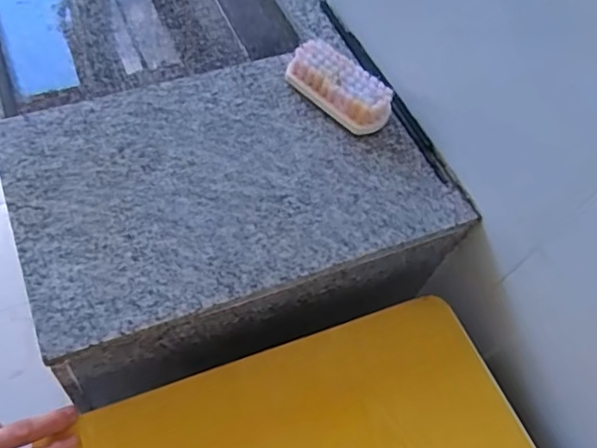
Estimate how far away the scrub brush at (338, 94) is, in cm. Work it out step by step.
Edges: (293, 54), (387, 123)
True size across the line of sight ≈ 11.7 cm
Size in pixels = √((387 − 293)² + (123 − 54)²) = 117 px
Focal length ≈ 570 px
Depth = focal length × true size / size in pixels = 570 × 11.7 / 117 = 57.0 cm
